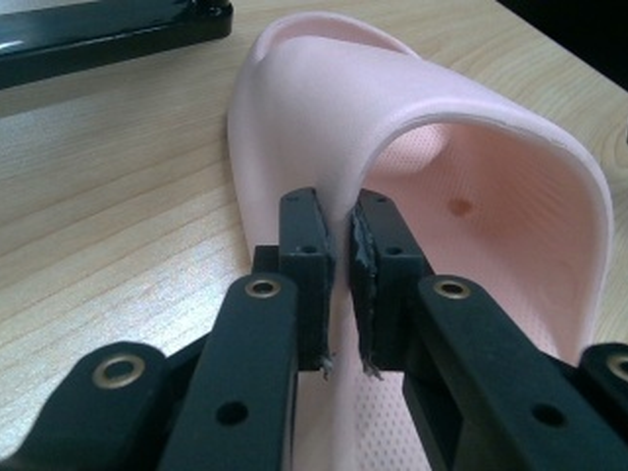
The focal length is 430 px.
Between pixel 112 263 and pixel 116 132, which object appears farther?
pixel 116 132

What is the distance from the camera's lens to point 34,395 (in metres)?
0.110

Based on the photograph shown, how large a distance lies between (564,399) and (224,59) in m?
0.211

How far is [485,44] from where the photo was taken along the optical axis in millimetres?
317

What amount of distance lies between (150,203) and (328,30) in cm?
12.3

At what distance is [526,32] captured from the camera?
0.354 meters

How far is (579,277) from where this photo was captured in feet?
0.369

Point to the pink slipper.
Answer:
(438, 165)

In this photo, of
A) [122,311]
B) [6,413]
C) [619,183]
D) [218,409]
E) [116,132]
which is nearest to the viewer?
[218,409]

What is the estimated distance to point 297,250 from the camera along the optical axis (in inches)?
3.12

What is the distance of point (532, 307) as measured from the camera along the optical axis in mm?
135

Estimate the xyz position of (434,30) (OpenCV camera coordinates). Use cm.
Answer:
(8.6, -14.7, 30.5)

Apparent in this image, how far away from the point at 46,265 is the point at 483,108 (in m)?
0.132

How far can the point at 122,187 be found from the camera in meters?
0.155

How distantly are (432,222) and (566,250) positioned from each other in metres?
0.070

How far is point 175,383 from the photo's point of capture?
0.062 m

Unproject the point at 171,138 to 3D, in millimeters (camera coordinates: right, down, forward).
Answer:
(-59, -40, 175)

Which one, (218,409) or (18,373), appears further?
(18,373)
